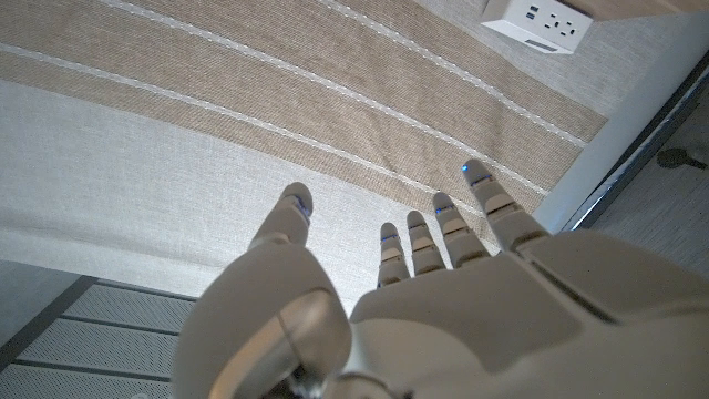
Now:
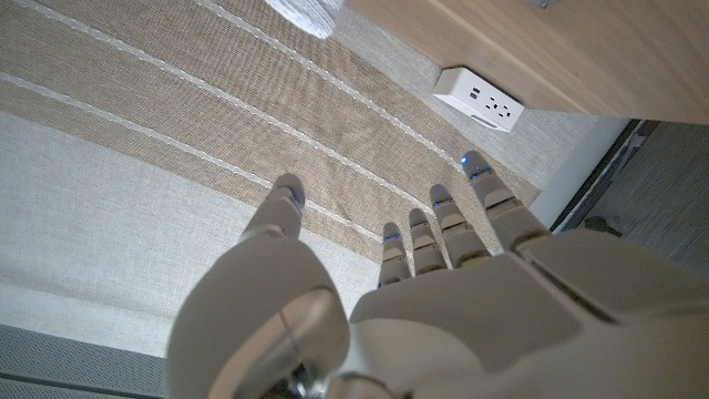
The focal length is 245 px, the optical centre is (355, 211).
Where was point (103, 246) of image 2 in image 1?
[183, 213]
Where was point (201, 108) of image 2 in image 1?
[248, 74]
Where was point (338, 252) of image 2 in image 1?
[384, 204]
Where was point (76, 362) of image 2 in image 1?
[170, 315]
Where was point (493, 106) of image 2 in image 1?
[554, 25]
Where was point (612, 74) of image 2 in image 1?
out of view
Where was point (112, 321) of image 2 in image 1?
[198, 276]
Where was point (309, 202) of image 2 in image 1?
[354, 157]
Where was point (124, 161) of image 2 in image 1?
[189, 135]
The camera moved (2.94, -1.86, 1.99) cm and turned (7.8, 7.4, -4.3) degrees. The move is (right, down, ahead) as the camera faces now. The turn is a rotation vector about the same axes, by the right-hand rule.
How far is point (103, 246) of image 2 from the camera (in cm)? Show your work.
In image 1: (183, 213)
Lens distortion: small
Without the rotation = (183, 213) rotated by (-7.8, -7.4, 4.3) degrees = (128, 233)
Shift in x = 128 - 103 = 25 px
Pixels from centre = 128 - 355 = -227 px
Depth = (focal length * move right - pixels from centre * move ahead) / shift = (245 * 2.94 - (-227) * 1.99) / 25 = (720.3 - (-451.73)) / 25 = 1172.03 / 25 = 46.9 cm
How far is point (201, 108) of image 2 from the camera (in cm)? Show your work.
In image 1: (248, 74)
Lens distortion: small, but non-square pixels can throw off triangulation
Depth by eye: about 41.1 cm
